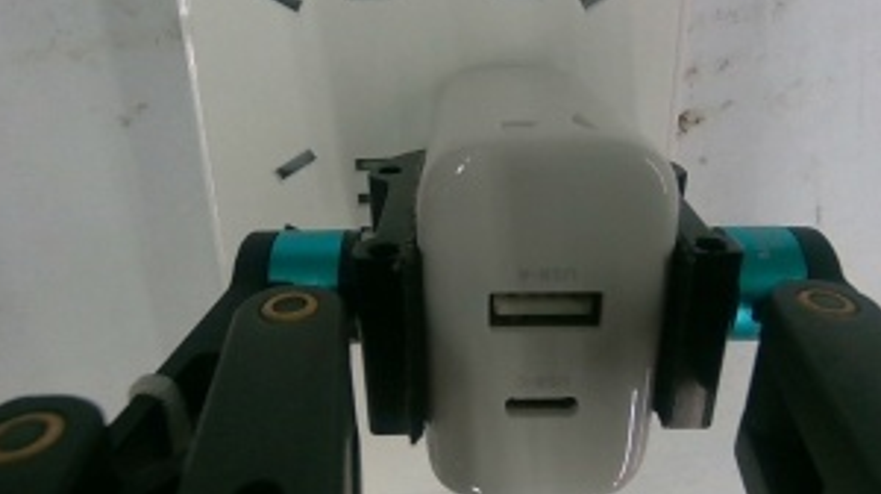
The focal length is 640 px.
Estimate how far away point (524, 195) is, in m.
0.078
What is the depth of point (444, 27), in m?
0.107
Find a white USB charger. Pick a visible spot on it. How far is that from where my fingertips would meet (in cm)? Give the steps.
Where the fingertips would meet: at (519, 289), depth ≈ 11.2 cm
White USB charger: at (538, 183), depth ≈ 7.7 cm
Forward = object depth - fingertip depth = 7.7 - 11.2 = -3.5 cm
Right of the fingertips ≈ 0.0 cm
Down from the fingertips ≈ -1.5 cm
Straight-line distance = √(forward² + right² + down²) = √((-3.5)² + 0.0² + (-1.5)²) = 3.8 cm
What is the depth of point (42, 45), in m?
0.128
